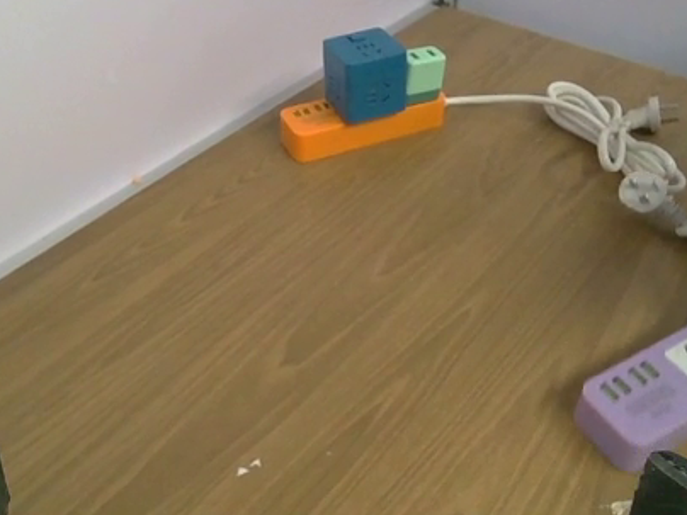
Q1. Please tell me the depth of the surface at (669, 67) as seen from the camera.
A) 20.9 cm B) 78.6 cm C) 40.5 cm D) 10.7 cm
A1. B

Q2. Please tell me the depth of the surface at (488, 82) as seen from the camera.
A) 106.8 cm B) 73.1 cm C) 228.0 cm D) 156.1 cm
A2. B

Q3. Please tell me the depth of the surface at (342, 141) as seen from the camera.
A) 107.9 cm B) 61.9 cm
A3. B

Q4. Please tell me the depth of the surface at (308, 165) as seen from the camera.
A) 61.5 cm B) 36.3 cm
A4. A

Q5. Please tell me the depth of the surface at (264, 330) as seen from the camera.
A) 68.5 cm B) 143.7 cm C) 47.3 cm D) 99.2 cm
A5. C

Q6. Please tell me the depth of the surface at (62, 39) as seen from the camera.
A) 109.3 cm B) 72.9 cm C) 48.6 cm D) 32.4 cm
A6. C

